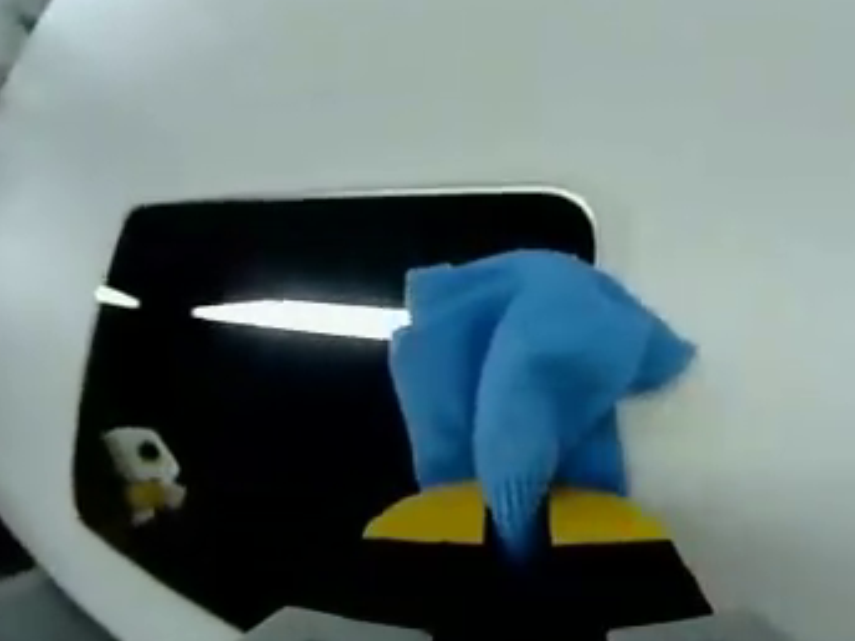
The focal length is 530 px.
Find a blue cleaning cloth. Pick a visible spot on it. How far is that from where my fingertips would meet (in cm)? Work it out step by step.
Where the fingertips would meet: at (534, 463), depth ≈ 12.8 cm
Blue cleaning cloth: at (520, 351), depth ≈ 10.6 cm
Ahead = object depth - fingertip depth = 10.6 - 12.8 = -2.2 cm
Right of the fingertips ≈ -0.5 cm
Down from the fingertips ≈ -3.4 cm
Total distance = √(ahead² + right² + down²) = √((-2.2)² + (-0.5)² + (-3.4)²) = 4.1 cm
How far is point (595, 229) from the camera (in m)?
0.148
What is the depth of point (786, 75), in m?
0.147
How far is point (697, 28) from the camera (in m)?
0.162
